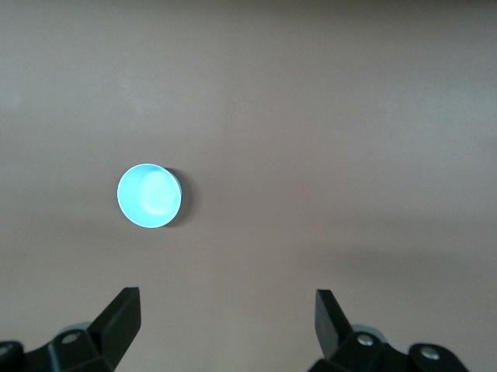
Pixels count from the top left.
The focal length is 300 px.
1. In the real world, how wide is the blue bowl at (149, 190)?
11.5 cm
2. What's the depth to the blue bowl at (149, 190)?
58.0 cm
